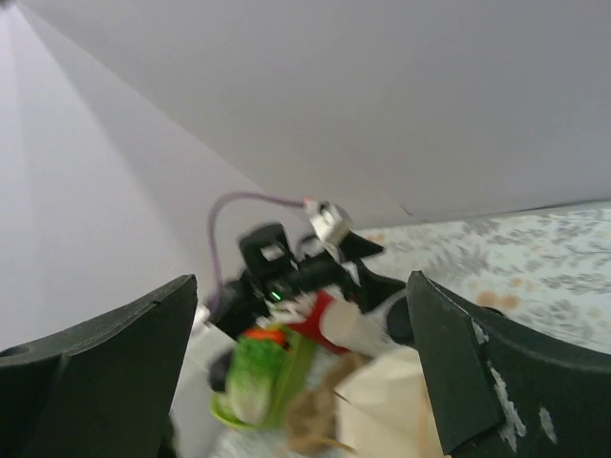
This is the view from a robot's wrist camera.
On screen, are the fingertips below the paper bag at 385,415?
no
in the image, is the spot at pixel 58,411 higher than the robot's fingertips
no
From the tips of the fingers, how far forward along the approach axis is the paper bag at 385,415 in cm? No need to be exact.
4cm
